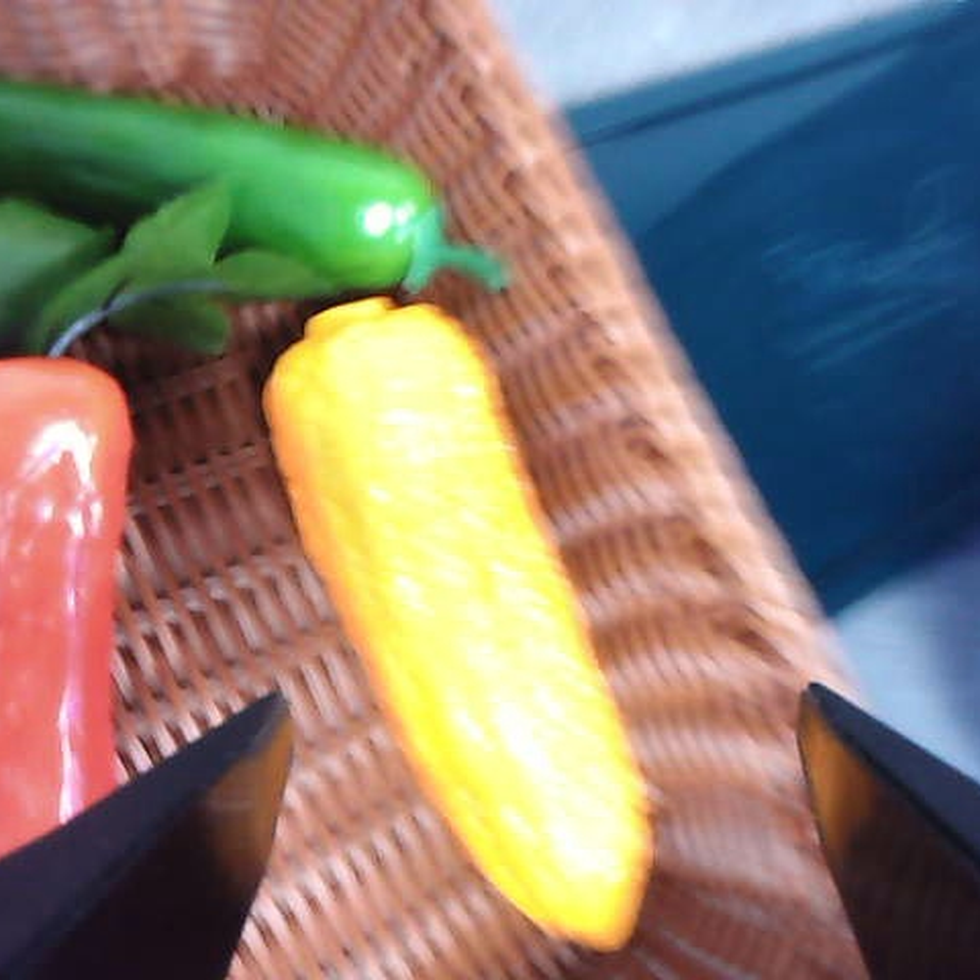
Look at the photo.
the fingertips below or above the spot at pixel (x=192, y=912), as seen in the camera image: above
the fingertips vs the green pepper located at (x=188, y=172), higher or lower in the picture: lower
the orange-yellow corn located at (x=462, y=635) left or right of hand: left
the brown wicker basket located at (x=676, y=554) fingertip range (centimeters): 8.1
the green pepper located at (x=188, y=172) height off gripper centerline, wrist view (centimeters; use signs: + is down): -6.5
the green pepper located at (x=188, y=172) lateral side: left
